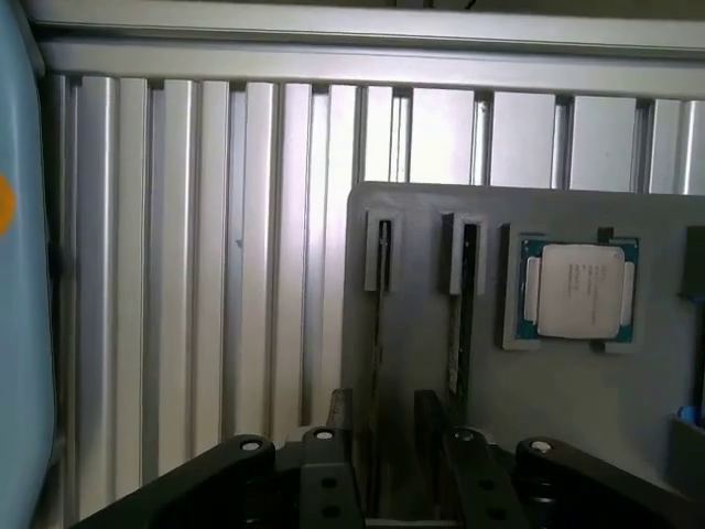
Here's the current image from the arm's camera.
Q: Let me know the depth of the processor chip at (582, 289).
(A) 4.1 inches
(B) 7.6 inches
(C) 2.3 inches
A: B
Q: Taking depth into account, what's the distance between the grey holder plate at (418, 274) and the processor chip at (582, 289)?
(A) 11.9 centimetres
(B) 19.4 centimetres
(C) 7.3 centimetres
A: C
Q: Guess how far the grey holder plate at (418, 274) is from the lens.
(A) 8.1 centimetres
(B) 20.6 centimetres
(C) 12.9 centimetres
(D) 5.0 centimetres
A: B
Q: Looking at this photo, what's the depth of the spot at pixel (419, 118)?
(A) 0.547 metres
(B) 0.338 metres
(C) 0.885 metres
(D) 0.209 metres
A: D
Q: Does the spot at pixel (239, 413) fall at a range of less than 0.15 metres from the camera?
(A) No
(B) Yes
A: A
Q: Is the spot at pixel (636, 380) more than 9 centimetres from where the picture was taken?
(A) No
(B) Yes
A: B
